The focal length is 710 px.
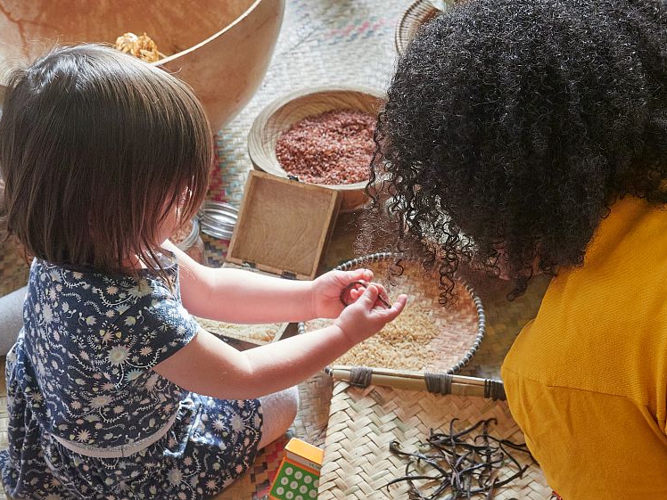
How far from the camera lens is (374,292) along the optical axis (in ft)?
3.74

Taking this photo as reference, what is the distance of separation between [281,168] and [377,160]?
0.81m

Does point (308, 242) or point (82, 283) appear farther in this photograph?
point (308, 242)

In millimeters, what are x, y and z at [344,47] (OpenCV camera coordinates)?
(35, -636, 2238)

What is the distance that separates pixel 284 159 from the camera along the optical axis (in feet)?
5.59

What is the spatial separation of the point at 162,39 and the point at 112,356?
1253 mm

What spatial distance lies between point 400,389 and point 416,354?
184 millimetres

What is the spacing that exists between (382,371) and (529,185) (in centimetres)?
56

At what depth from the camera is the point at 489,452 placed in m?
1.12

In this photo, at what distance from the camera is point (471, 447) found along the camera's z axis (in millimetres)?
1136

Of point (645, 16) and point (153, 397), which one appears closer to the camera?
point (645, 16)

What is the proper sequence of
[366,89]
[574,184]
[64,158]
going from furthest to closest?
[366,89]
[64,158]
[574,184]

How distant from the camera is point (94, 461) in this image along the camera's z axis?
3.72 feet

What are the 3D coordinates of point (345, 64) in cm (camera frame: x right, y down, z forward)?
(4, -57, 218)

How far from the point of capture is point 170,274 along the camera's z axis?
110cm

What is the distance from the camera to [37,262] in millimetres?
1057

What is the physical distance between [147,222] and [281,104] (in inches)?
35.7

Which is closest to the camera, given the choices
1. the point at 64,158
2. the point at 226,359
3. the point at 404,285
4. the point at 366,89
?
the point at 64,158

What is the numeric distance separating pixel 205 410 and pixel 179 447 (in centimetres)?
8

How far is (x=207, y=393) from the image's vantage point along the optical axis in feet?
3.41

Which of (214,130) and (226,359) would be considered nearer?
(226,359)

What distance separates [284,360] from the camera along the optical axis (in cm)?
110

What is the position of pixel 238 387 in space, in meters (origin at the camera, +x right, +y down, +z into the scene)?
(-0.14, 0.20, 1.06)
